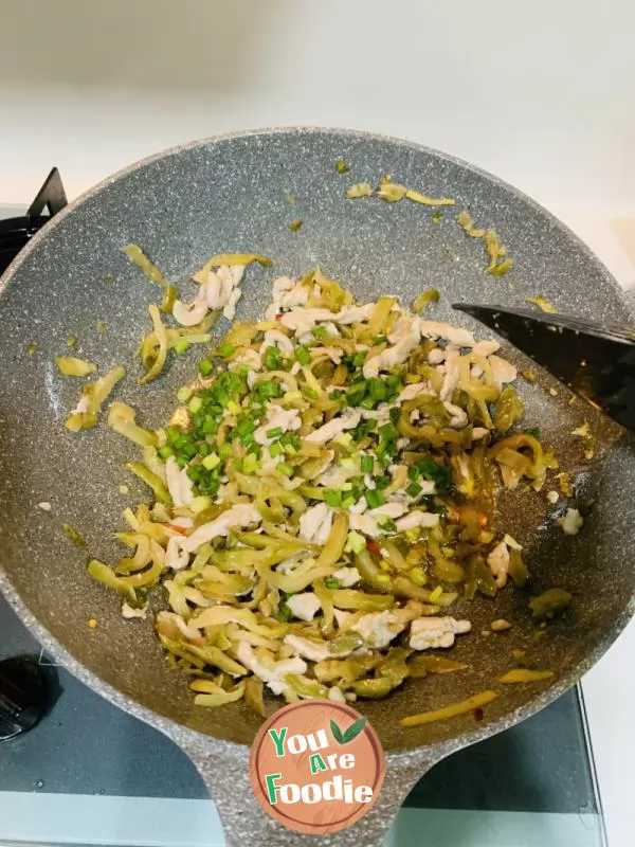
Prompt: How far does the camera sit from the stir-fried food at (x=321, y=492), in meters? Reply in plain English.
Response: The image puts the stir-fried food at (x=321, y=492) at a depth of 0.471 m.

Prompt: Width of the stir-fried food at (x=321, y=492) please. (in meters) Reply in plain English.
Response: The estimated width of the stir-fried food at (x=321, y=492) is 0.200 m.

